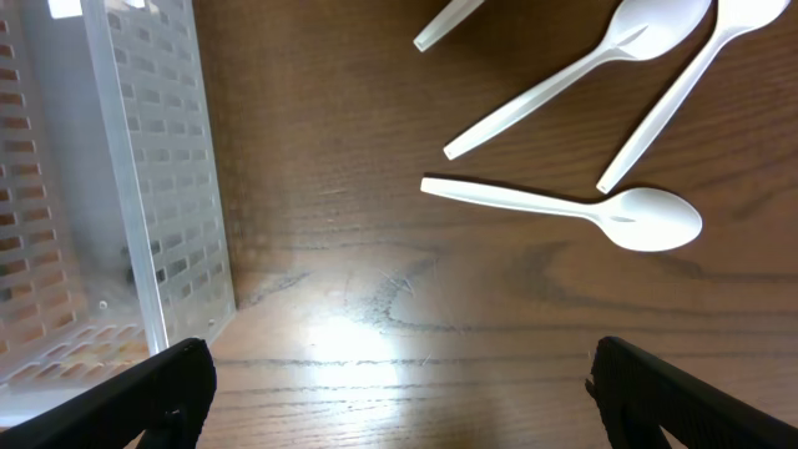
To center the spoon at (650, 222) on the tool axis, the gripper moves 14.9 centimeters right and 2.7 centimeters down.
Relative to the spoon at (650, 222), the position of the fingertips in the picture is lower.
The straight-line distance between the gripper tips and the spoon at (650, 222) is 20.9 centimeters.
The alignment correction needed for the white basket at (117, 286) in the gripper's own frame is 18.4 centimeters left and 7.7 centimeters down.
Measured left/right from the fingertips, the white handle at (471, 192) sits 4.4 centimeters right.
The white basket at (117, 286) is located 24.9 centimeters from the end effector's fingertips.
